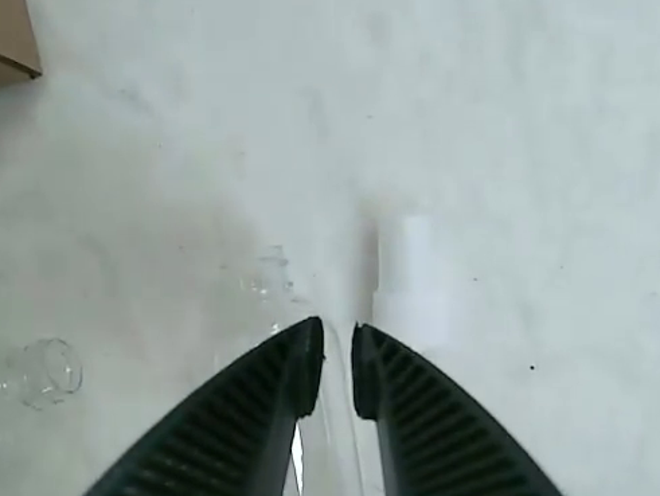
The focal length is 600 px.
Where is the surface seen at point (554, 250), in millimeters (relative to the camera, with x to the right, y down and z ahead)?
(70, 1, 186)

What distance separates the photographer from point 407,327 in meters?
0.192

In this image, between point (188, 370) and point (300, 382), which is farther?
point (188, 370)

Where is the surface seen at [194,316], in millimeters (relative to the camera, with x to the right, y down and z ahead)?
(-44, 22, 198)

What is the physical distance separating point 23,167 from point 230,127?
2.64 inches

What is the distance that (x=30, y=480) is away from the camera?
0.208 meters

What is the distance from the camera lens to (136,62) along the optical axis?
0.638 ft

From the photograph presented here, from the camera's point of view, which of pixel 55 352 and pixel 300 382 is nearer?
pixel 300 382

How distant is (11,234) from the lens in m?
0.202

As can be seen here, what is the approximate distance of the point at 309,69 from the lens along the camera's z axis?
0.622 feet

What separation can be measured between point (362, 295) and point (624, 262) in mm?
83

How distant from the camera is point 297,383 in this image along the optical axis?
4.81 inches

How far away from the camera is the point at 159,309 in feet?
0.654

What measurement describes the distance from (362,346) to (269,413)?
0.030 m

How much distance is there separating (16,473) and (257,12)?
0.558 ft

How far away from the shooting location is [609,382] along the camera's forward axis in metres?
0.187

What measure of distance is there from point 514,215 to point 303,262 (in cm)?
6.8

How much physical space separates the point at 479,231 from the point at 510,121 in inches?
1.37

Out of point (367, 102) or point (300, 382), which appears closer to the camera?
point (300, 382)

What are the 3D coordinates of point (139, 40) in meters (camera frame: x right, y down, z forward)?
(-0.058, -0.063, 0.194)

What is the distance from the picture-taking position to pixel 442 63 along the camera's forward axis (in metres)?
0.186
